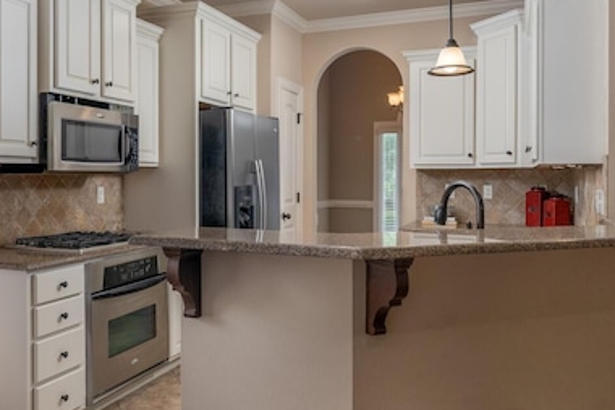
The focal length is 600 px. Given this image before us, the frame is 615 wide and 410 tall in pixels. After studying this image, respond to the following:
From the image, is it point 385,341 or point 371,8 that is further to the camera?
point 371,8

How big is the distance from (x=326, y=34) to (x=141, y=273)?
124 inches

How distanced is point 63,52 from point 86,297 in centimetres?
128

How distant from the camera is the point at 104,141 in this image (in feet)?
10.9

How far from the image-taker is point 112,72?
344 cm

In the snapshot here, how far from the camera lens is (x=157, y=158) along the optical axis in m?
4.07

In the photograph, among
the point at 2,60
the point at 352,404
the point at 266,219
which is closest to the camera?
the point at 352,404

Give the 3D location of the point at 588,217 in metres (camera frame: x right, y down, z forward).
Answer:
(1.67, 0.07, 3.76)

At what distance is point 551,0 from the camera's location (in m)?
3.15

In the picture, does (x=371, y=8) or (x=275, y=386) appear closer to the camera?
(x=275, y=386)

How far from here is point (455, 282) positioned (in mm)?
2054

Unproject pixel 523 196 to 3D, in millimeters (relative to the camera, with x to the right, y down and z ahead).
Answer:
(1757, -72, 5109)

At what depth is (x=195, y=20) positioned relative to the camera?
4.01 m

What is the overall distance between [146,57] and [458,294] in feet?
9.06

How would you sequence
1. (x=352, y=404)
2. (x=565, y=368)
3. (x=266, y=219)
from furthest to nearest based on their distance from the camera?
1. (x=266, y=219)
2. (x=565, y=368)
3. (x=352, y=404)

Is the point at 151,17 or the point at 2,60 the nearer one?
the point at 2,60

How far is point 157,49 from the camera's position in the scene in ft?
13.3

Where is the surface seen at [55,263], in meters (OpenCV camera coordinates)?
(-1.17, 0.27, 2.74)

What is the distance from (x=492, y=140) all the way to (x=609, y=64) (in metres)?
1.61

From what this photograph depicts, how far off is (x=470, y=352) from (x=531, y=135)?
191 cm

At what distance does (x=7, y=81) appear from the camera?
9.17 ft

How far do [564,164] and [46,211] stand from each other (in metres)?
2.90

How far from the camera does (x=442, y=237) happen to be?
75.8 inches
